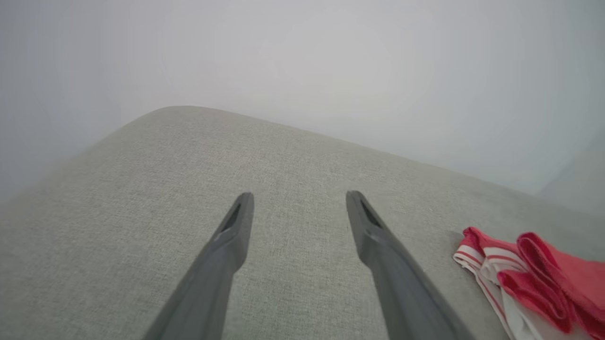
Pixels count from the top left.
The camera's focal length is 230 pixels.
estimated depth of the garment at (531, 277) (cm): 19.1
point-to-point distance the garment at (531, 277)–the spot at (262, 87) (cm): 55.7
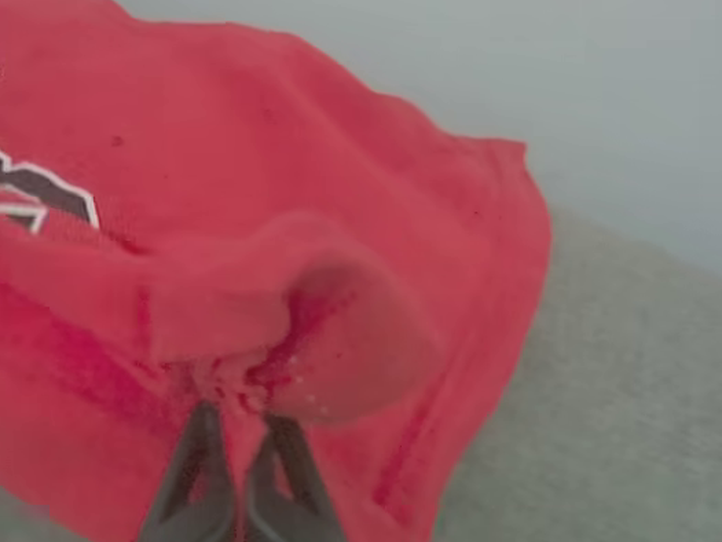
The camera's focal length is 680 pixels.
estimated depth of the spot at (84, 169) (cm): 23.0
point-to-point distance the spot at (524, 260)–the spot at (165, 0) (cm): 31.4
